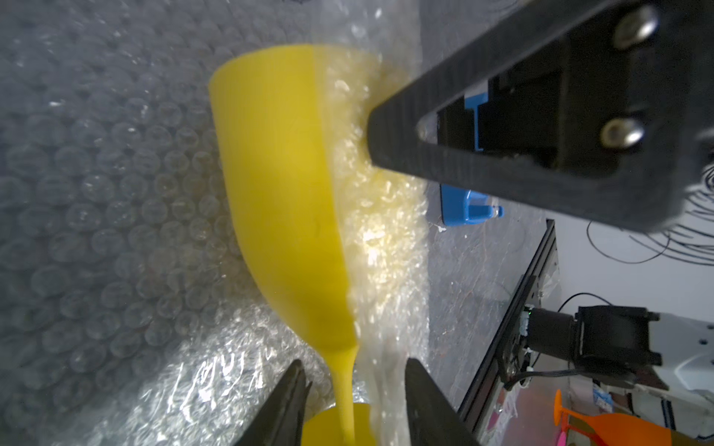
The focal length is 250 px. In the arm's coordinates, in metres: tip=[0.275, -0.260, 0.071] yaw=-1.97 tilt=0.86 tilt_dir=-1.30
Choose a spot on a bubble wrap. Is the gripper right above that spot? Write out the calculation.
Bubble wrap: at (147, 347)
Spot straight below the gripper: (354, 366)
Offset right in the picture ≈ -0.058 m
Offset up in the picture ≈ 0.004 m
Picture right, in the arm's axes = (cos(yaw), sin(yaw)) = (cos(-1.97), sin(-1.97)) = (-0.389, -0.921)
Picture up, in the arm's axes = (-sin(yaw), cos(yaw)) = (0.921, -0.389)
Move = offset right × picture right + offset up × picture up = -0.058 × (-0.389, -0.921) + 0.004 × (0.921, -0.389) = (0.026, 0.052) m
New position = tip + move = (0.275, -0.260) + (0.026, 0.052) = (0.301, -0.208) m
Distance to move = √(0.026² + 0.052²) = 0.058 m
Lined up (within 0.02 m)? 0.058 ≥ 0.02, so no
